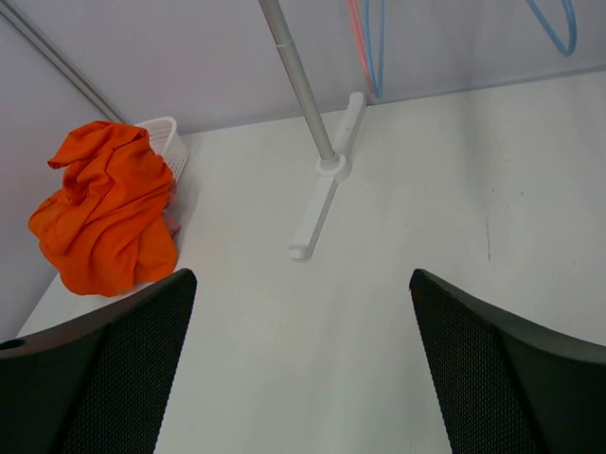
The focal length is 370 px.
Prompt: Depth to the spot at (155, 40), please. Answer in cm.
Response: From the viewpoint of this photo, the spot at (155, 40) is 74.1 cm away.

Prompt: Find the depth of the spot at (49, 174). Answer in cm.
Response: In camera coordinates, the spot at (49, 174) has a depth of 84.1 cm.

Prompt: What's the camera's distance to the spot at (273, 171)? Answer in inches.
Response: Along the camera's viewing axis, the spot at (273, 171) is 28.9 in out.

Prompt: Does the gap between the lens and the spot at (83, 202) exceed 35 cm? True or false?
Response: true

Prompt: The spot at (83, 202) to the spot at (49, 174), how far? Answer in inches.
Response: The distance of the spot at (83, 202) from the spot at (49, 174) is about 11.7 in.

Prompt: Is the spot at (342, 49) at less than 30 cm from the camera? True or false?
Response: false

